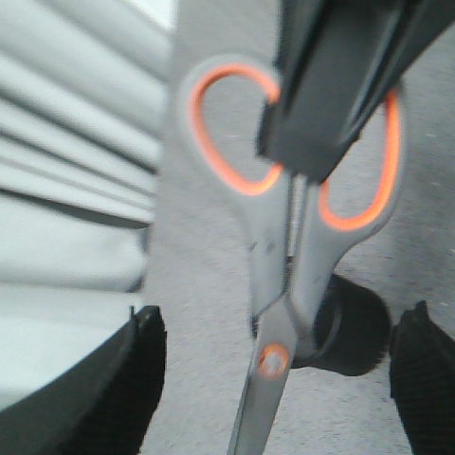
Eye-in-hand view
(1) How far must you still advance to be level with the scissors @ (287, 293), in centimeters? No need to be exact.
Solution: 4 cm.
